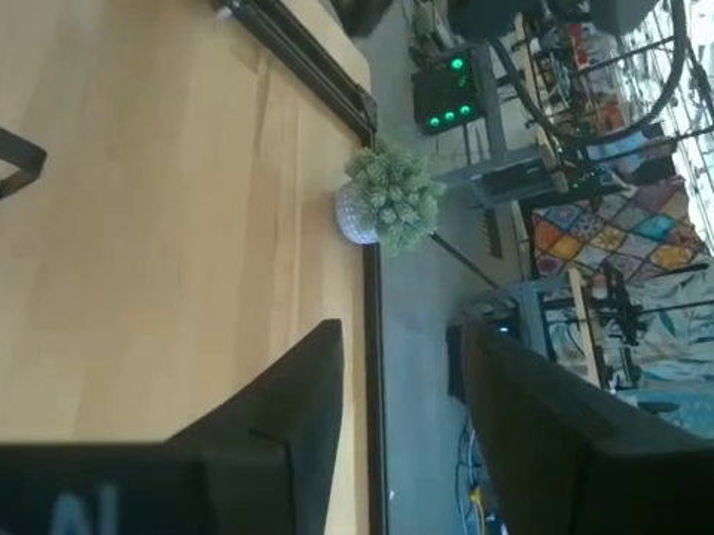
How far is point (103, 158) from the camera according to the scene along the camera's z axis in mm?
402

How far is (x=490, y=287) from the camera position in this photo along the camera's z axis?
14.030 feet

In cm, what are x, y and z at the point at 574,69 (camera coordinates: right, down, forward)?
(168.3, -153.3, 366.9)

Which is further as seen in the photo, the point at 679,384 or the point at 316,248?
the point at 679,384

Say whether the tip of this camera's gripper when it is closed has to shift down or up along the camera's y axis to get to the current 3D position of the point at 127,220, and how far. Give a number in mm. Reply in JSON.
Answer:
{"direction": "up", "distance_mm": 57}

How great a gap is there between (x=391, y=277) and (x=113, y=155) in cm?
237.5

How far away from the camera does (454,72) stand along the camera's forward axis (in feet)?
11.478

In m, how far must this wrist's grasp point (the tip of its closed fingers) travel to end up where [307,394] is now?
0.044

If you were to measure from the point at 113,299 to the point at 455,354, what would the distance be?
3.030 m

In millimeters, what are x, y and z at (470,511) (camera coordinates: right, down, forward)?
(716, 1538, 3015)

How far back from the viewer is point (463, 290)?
3.738m

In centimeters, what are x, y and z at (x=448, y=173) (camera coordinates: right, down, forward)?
(69.8, -71.9, 366.9)

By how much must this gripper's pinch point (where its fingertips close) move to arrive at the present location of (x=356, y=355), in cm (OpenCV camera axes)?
(-1.4, 10.2, 54.8)

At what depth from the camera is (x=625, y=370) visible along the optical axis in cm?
318.5

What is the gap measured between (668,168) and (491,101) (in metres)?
1.634

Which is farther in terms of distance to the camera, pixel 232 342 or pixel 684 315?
pixel 684 315

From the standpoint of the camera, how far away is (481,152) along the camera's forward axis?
369.4 centimetres

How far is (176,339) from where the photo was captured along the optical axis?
0.423 m

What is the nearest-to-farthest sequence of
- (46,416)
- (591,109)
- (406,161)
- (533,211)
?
(46,416) → (406,161) → (591,109) → (533,211)

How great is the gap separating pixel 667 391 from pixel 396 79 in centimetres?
293.3

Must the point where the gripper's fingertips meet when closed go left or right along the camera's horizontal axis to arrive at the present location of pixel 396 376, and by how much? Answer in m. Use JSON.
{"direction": "right", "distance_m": 0.197}

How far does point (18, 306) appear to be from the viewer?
325mm

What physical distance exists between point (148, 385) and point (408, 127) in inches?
128.97

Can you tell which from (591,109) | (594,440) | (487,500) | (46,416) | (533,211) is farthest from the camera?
(533,211)

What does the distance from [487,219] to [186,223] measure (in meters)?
4.435

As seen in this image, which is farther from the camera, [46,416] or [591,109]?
[591,109]

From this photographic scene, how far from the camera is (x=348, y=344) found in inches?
25.44
